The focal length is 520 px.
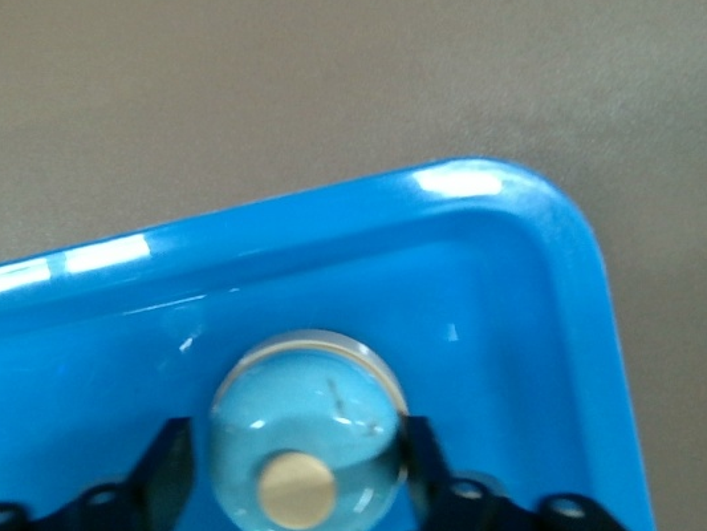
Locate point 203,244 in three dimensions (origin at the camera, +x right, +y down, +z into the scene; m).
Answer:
(-0.041, -0.006, 0.139)

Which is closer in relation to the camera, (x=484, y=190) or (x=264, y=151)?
(x=484, y=190)

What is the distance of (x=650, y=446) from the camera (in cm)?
18.0

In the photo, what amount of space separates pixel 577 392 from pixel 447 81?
0.103 meters

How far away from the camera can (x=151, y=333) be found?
0.173 meters

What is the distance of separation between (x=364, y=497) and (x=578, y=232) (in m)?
0.092

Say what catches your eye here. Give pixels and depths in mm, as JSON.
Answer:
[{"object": "blue bell", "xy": [308, 440], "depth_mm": 136}]

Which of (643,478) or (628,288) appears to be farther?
(628,288)

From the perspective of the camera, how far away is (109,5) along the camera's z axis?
165 millimetres

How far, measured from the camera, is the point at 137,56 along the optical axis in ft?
0.548

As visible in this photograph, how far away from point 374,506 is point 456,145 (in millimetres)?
113

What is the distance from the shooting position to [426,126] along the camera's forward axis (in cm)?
16.9

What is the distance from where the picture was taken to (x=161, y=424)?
176 millimetres

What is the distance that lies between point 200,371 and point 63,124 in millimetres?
97

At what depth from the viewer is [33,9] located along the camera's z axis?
0.166m

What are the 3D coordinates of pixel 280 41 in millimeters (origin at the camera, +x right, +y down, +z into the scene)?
(-24, -74, 167)

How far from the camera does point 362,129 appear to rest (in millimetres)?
170
